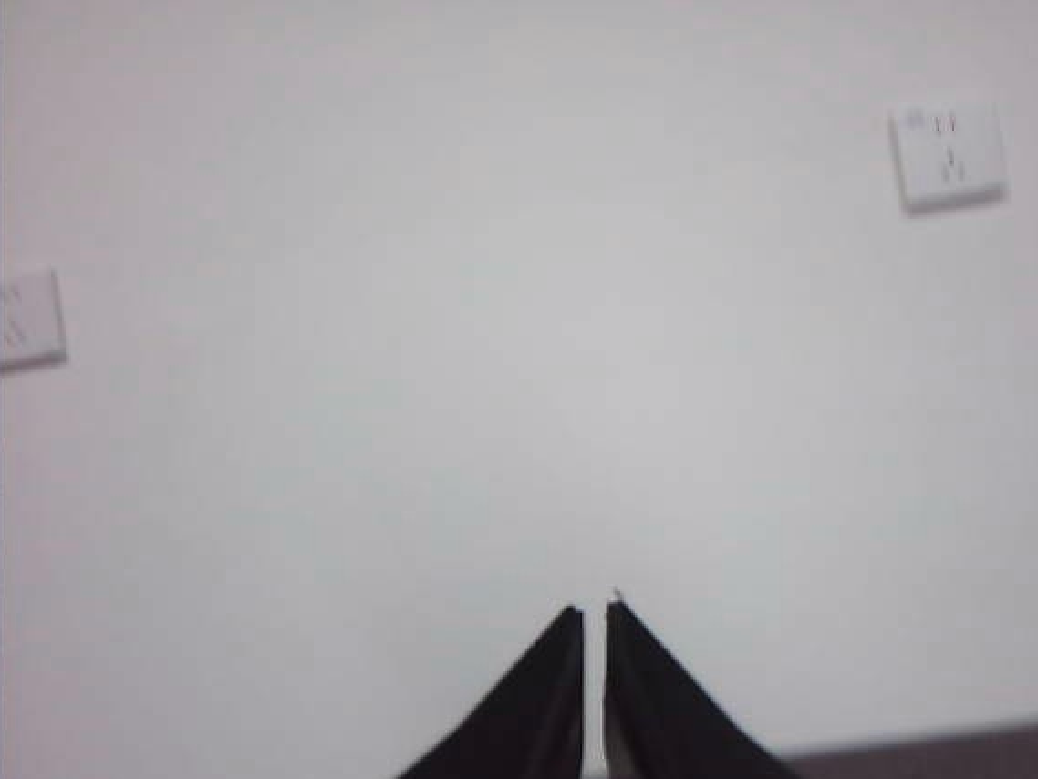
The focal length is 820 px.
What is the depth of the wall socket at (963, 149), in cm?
70.1
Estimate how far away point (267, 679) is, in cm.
76.9
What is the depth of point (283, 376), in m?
0.761
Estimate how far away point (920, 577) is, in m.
0.715
